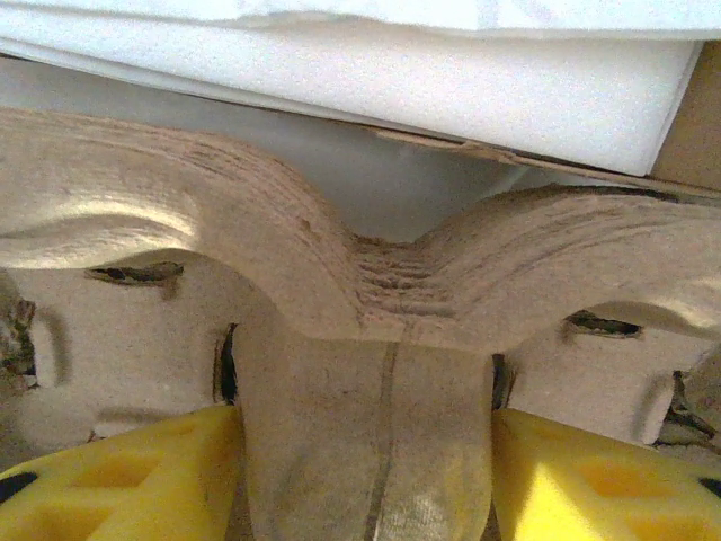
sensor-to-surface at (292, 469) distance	8 centimetres.
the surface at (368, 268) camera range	7 centimetres.
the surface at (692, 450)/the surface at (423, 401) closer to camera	The surface at (423, 401).
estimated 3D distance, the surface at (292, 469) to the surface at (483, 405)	4 centimetres.
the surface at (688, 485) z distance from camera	6 centimetres.
